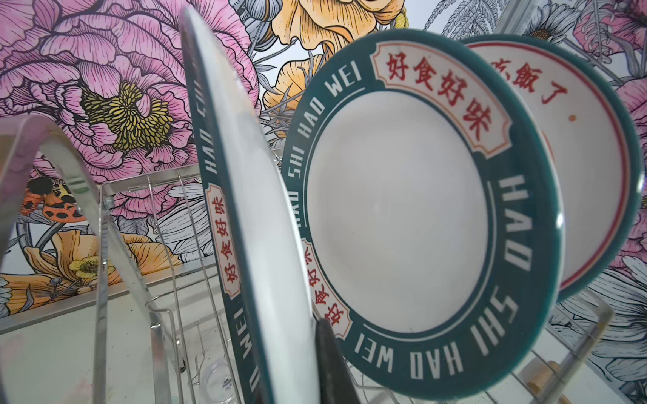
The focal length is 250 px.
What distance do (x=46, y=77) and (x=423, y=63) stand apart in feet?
1.281

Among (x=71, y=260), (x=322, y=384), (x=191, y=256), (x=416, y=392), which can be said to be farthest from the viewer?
(x=191, y=256)

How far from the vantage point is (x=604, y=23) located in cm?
45.8

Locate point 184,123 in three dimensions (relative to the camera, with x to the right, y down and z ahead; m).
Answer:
(-0.208, -0.109, 0.363)

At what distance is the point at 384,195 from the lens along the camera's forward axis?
17.1cm

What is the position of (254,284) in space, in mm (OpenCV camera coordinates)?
(-17, 19, 64)

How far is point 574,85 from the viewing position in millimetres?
153

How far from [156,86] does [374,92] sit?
311mm

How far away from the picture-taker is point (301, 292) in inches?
2.93

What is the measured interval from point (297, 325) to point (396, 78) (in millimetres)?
126

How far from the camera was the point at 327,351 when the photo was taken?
7.8 cm

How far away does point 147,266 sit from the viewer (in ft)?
1.628

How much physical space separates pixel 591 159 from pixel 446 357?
0.133 meters

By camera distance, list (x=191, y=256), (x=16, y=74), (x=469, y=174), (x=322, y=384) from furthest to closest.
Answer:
(x=191, y=256)
(x=16, y=74)
(x=469, y=174)
(x=322, y=384)

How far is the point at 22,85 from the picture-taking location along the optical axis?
25.5 centimetres

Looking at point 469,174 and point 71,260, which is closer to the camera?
point 469,174

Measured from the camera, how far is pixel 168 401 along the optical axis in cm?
25.2

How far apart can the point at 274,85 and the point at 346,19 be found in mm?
148

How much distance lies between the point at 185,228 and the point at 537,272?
20.40 inches

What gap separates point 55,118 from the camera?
0.285 metres

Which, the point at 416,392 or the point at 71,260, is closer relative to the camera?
the point at 416,392

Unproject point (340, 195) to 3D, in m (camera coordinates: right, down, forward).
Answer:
(0.013, -0.006, 0.203)
